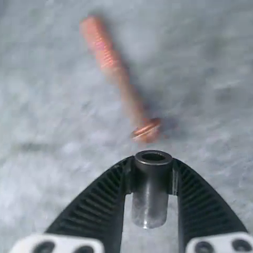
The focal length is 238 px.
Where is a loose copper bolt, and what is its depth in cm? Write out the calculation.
Position in the image: (118, 73)
Opposite edges: (90, 16), (152, 141)
Size in pixels = √((152 − 90)² + (141 − 16)²) = 140 px
Real size ≈ 7.9 cm
Depth = focal length × real size / size in pixels = 238 × 7.9 / 140 = 13.4 cm
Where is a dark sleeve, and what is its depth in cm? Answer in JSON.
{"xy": [150, 203], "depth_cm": 11.3}
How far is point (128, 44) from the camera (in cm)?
13.2
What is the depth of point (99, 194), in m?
0.096
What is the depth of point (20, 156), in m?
0.169
